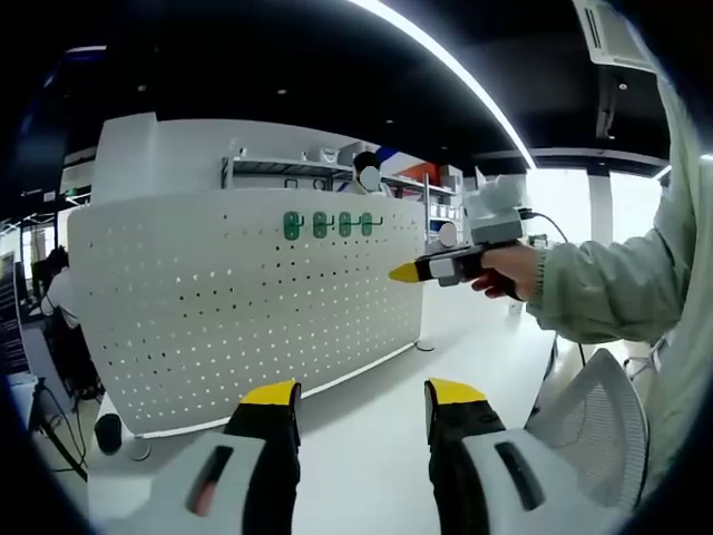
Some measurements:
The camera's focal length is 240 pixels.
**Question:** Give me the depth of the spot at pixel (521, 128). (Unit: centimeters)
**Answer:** Roughly 279.7 centimeters from the viewpoint.

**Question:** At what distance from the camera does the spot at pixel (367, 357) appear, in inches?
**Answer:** I'd estimate 19.5 inches.

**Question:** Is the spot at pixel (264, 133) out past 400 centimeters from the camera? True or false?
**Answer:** False

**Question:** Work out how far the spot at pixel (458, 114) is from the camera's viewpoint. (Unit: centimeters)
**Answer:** It's 281.4 centimeters away.

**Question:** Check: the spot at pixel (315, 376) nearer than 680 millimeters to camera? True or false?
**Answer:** True

